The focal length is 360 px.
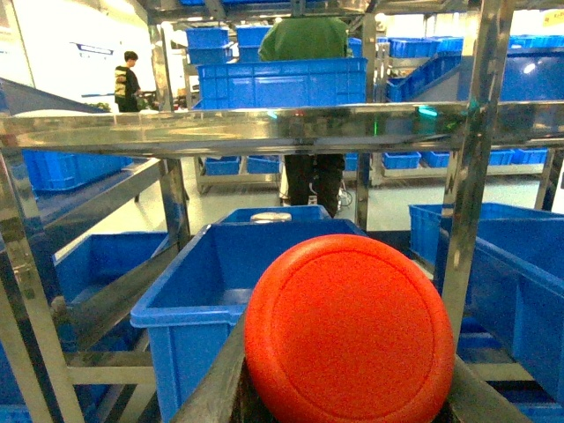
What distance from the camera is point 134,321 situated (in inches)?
16.45

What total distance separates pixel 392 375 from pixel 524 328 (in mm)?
599

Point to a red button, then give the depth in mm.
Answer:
(350,329), 63 mm

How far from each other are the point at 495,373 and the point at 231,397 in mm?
657

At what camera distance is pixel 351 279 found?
65 millimetres

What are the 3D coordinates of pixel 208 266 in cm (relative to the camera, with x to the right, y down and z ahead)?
(-17.7, 10.0, 77.3)

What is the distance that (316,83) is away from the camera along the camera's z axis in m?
0.889

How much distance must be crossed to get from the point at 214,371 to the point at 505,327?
0.655 m

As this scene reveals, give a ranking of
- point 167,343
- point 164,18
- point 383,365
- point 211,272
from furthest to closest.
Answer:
point 164,18 → point 211,272 → point 167,343 → point 383,365

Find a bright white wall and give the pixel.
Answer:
[61, 44]

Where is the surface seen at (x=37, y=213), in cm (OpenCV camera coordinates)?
(-40.6, -1.1, 56.9)

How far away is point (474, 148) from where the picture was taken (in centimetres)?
46.7

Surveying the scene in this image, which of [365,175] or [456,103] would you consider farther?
[365,175]

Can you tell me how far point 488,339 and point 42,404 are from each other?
2.667ft

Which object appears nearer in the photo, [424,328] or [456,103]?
[424,328]

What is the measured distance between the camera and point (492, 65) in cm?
43.3

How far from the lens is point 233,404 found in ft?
0.197

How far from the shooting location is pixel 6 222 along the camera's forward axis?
0.537 m

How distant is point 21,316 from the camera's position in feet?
1.995
